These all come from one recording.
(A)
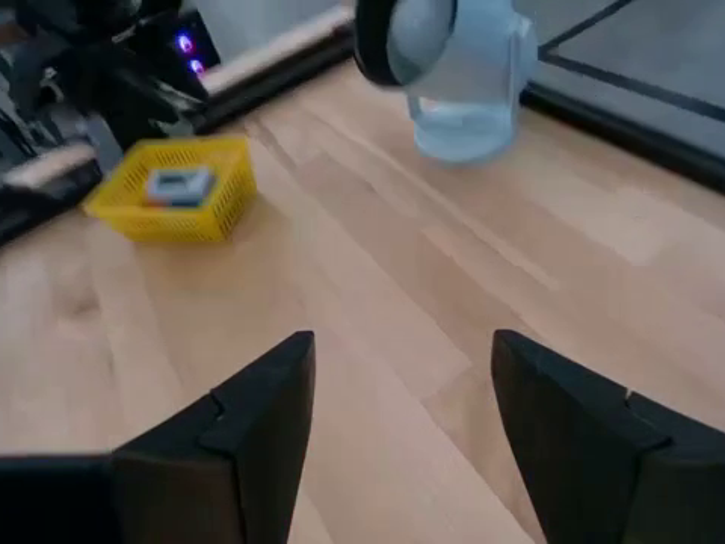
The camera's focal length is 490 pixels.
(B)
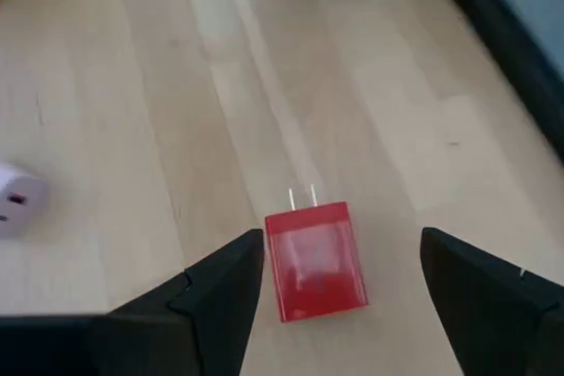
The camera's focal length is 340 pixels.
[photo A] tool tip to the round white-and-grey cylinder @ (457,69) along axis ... 333 mm.
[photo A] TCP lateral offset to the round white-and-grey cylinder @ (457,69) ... Right by 64 mm.
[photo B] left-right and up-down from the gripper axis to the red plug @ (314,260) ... Left by 10 mm, then down by 43 mm.
